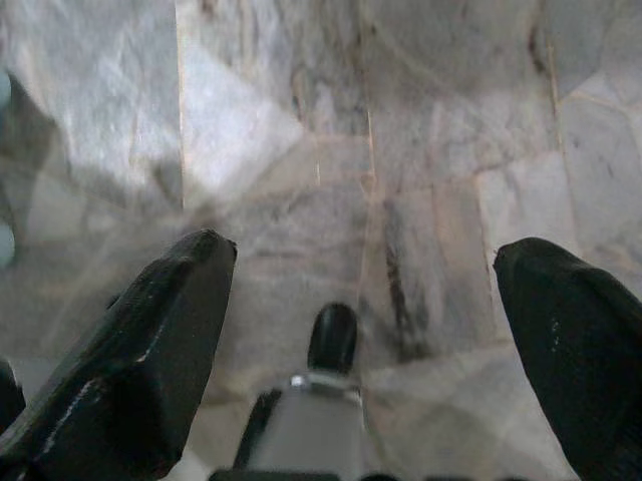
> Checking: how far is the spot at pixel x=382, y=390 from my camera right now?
approximately 653 mm
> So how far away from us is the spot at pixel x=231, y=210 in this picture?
approximately 662 mm
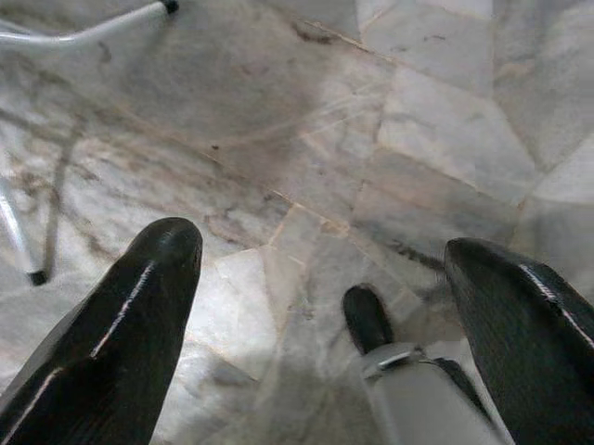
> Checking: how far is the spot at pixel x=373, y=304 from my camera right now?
approximately 636 mm
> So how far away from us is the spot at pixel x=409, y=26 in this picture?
approximately 685 mm
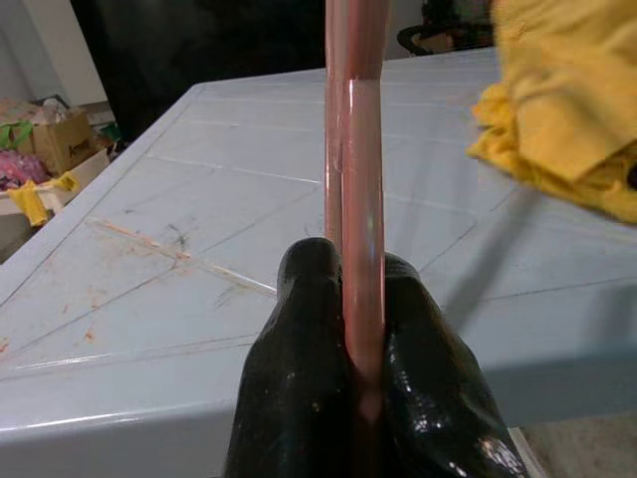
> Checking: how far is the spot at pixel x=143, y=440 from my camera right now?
approximately 153 mm
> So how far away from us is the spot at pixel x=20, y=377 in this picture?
approximately 177 mm
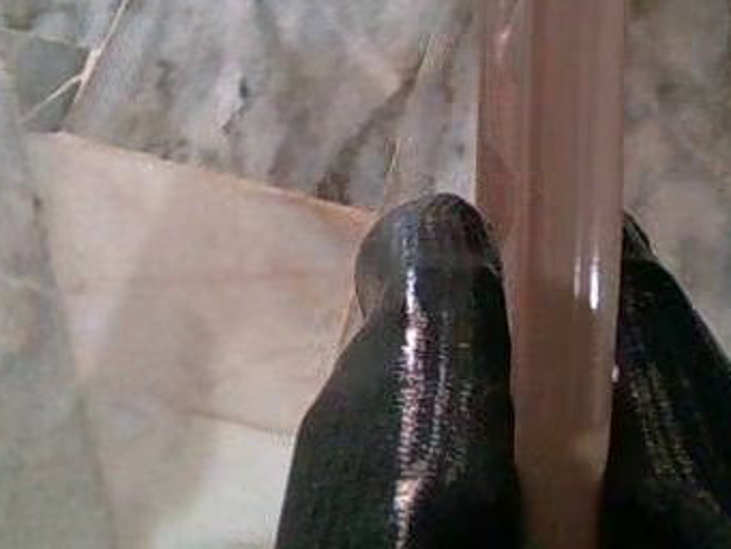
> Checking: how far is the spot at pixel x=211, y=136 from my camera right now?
approximately 806 mm
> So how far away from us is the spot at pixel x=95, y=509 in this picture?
approximately 712 mm
